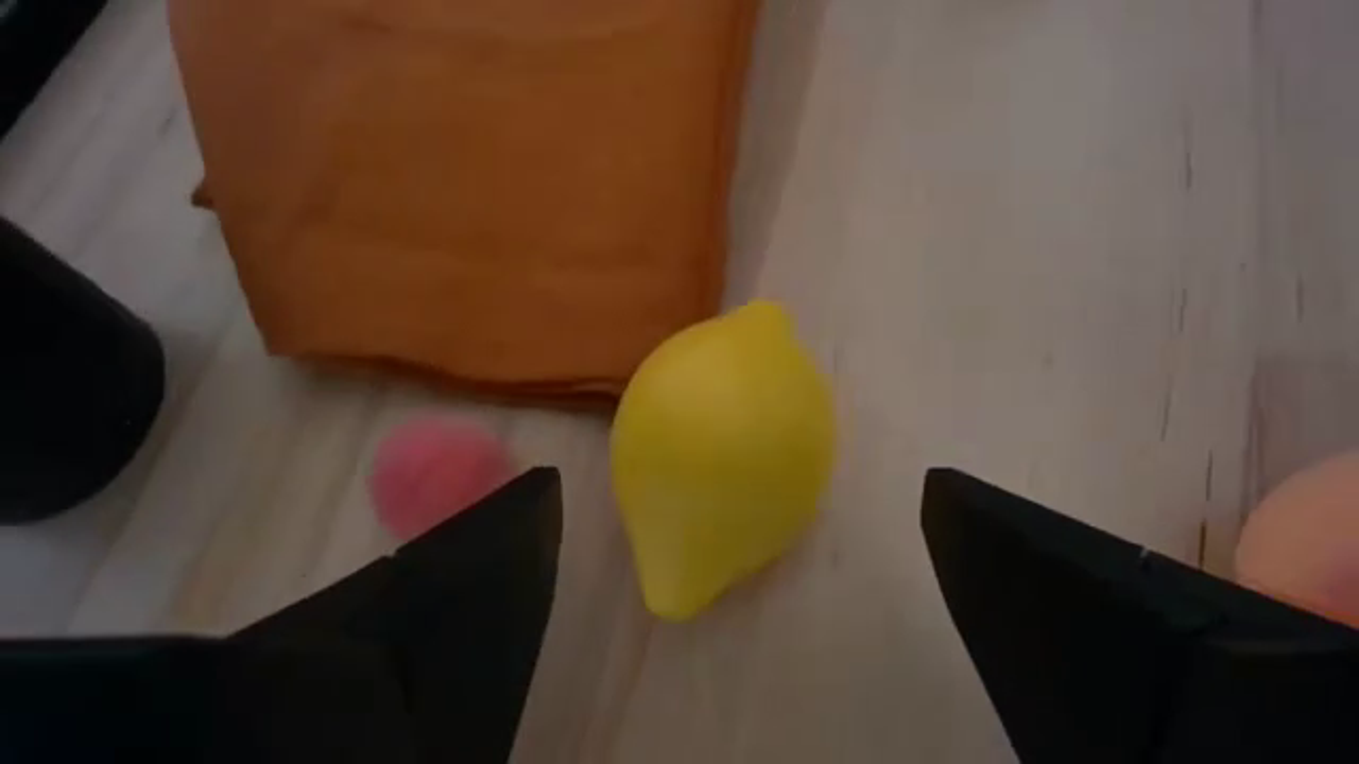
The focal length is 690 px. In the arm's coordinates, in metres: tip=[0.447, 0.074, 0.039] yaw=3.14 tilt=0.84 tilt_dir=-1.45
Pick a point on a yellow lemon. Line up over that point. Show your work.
Yellow lemon: pixel (723, 455)
Spot straight below the gripper: (752, 529)
Offset right in the picture ≈ -0.004 m
Offset up in the picture ≈ 0.011 m
Picture right, in the arm's axes = (cos(yaw), sin(yaw)) = (cos(3.14), sin(3.14)) = (-1.000, 0.002)
Picture up, in the arm's axes = (-sin(yaw), cos(yaw)) = (-0.002, -1.000)
Move = offset right * picture right + offset up * picture up = -0.004 * (-1.000, 0.002) + 0.011 * (-0.002, -1.000) = (0.004, -0.011) m
New position = tip + move = (0.447, 0.074) + (0.004, -0.011) = (0.451, 0.063) m
Distance to move = sqrt(0.004^2 + (-0.011)^2) = 0.012 m
Lined up already (within 0.02 m)? 0.012 < 0.02, so yes
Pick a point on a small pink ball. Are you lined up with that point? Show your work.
Small pink ball: pixel (436, 472)
Spot straight below the gripper: (752, 529)
Offset right in the picture ≈ -0.065 m
Offset up in the picture ≈ 0.018 m
Picture right, in the arm's axes = (cos(yaw), sin(yaw)) = (cos(3.14), sin(3.14)) = (-1.000, 0.002)
Picture up, in the arm's axes = (-sin(yaw), cos(yaw)) = (-0.002, -1.000)
Move = offset right * picture right + offset up * picture up = -0.065 * (-1.000, 0.002) + 0.018 * (-0.002, -1.000) = (0.065, -0.018) m
New position = tip + move = (0.447, 0.074) + (0.065, -0.018) = (0.512, 0.056) m
Distance to move = sqrt(0.065^2 + (-0.018)^2) = 0.067 m
Lined up (within 0.02 m)? 0.067 >= 0.02, so no
